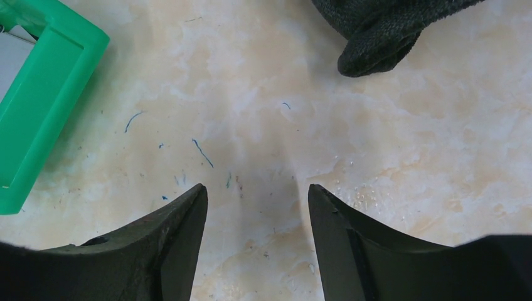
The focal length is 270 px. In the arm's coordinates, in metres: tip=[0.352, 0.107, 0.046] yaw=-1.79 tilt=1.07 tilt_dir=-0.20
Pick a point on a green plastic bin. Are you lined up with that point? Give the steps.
Green plastic bin: at (41, 97)
Going straight down, the gripper lands at: (261, 192)
Gap right in the picture ≈ -0.122 m
Gap up in the picture ≈ 0.051 m
Picture right, in the arm's axes = (cos(yaw), sin(yaw)) = (cos(-1.79), sin(-1.79)) = (-0.217, -0.976)
Picture up, in the arm's axes = (-sin(yaw), cos(yaw)) = (0.976, -0.217)
Move = gap right · picture right + gap up · picture up = -0.122 · (-0.217, -0.976) + 0.051 · (0.976, -0.217) = (0.076, 0.108) m
Target = tip + move = (0.352, 0.107) + (0.076, 0.108) = (0.428, 0.215) m
Distance to move = √(0.076² + 0.108²) = 0.132 m
Lined up (within 0.02 m)? 0.132 ≥ 0.02, so no
